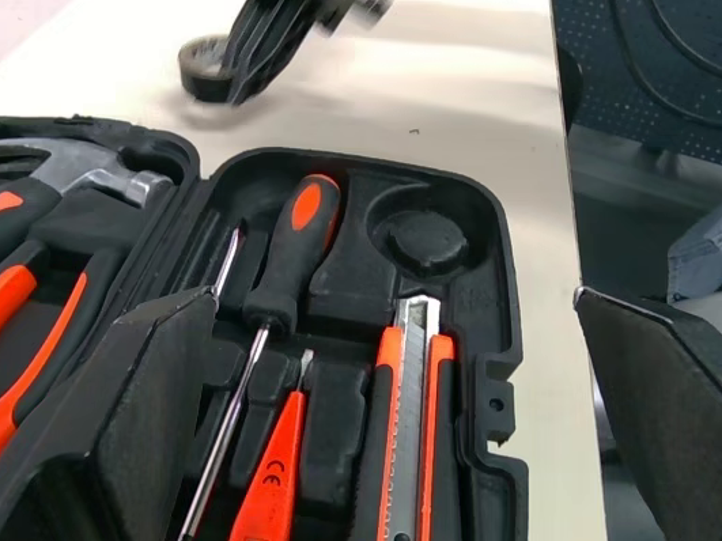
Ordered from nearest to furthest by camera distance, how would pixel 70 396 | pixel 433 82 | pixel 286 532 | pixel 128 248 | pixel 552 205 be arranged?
pixel 70 396 < pixel 286 532 < pixel 128 248 < pixel 552 205 < pixel 433 82

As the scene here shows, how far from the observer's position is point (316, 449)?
17.8 centimetres

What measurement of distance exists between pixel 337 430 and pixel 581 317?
0.106 meters

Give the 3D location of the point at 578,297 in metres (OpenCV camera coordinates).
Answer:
(0.042, 0.005, 0.103)

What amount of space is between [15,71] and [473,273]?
343 mm

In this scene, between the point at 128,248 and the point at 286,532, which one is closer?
the point at 286,532

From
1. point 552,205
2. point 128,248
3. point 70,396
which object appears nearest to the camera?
point 70,396

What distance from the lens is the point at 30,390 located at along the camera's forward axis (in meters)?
0.183

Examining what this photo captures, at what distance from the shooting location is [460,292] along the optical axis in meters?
0.226

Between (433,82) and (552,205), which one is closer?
(552,205)

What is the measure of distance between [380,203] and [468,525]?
146mm

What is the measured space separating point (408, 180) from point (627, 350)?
0.187m

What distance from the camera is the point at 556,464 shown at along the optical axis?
8.51 inches

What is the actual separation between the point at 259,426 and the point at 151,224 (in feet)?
0.350

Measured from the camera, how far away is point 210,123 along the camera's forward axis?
0.332 meters

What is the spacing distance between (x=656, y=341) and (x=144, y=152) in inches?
10.18

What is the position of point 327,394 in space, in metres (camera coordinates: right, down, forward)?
(-0.012, 0.044, 0.191)

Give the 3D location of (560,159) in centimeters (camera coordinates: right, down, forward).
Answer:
(12.6, -7.0, 33.8)

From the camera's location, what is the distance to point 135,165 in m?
0.277

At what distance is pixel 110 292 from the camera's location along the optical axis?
8.26 inches

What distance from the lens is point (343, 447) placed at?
7.05 inches

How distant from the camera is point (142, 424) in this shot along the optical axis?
68 millimetres

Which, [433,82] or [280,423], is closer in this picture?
[280,423]
